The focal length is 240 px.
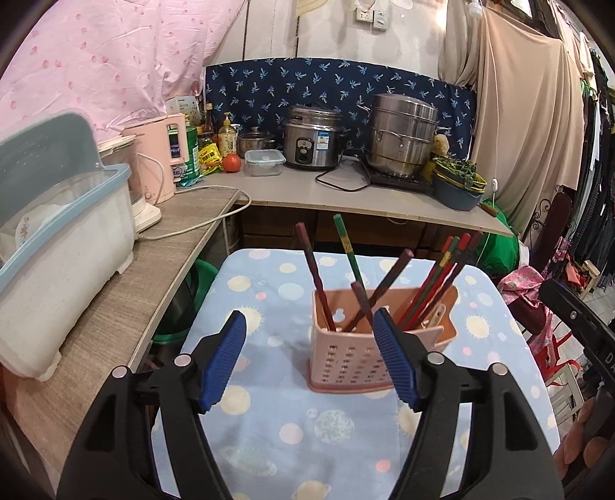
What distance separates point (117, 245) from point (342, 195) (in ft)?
2.132

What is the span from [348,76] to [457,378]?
122.1cm

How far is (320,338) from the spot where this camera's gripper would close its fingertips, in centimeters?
9.8

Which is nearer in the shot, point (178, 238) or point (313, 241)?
point (178, 238)

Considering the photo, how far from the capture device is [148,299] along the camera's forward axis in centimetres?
30.8

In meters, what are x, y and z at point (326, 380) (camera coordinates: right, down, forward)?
(0.024, 0.168, 0.268)

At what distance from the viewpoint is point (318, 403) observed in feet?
0.883

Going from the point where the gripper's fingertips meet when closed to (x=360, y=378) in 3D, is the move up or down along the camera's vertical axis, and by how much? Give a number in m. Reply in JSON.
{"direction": "down", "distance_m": 0.128}

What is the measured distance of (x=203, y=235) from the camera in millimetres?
461

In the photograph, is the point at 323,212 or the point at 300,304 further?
the point at 323,212

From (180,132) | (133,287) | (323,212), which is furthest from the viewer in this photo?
(323,212)

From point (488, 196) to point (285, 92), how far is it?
1.114 meters

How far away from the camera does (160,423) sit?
0.207 metres

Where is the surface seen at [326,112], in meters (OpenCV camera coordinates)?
(0.072, -0.536, 0.819)

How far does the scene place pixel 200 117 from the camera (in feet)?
3.277

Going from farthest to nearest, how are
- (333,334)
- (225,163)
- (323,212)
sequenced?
(225,163)
(323,212)
(333,334)

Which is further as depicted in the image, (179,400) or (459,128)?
(459,128)

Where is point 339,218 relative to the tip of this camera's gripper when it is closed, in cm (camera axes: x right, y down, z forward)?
(2.9, -6.3, 8.4)

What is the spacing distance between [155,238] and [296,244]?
0.559 meters

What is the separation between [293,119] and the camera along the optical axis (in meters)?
0.842

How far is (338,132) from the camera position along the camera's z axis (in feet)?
2.893

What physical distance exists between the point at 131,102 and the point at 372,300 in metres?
0.863

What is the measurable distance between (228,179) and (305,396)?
75.6cm

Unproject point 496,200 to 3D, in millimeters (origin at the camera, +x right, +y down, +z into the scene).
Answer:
(1177, -301, 1108)

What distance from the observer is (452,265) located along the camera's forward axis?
22.8 cm

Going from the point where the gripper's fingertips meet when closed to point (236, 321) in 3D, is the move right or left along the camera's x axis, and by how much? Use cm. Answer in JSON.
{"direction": "left", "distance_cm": 3.3}

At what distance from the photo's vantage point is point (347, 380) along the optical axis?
0.867ft
